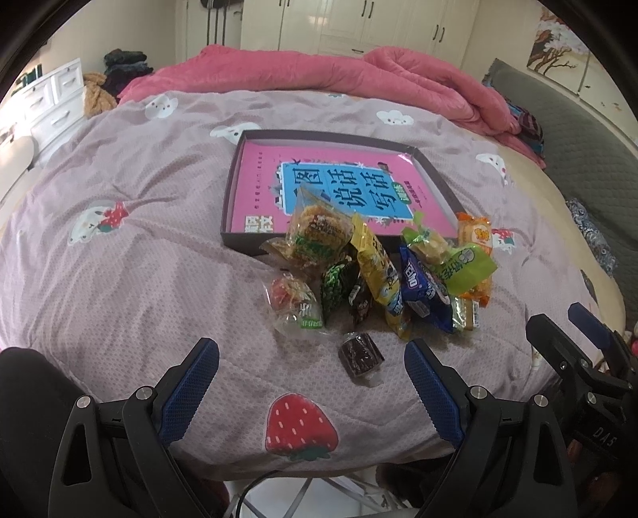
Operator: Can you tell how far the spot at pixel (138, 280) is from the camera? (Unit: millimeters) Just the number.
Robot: 195
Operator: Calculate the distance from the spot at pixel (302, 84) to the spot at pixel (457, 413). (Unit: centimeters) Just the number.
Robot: 84.3
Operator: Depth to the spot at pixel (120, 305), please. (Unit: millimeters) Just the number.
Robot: 177
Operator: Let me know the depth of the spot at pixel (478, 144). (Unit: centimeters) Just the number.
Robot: 52.0
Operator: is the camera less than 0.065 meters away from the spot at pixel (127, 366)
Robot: No.
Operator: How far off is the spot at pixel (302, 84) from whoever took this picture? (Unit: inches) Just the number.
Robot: 23.8
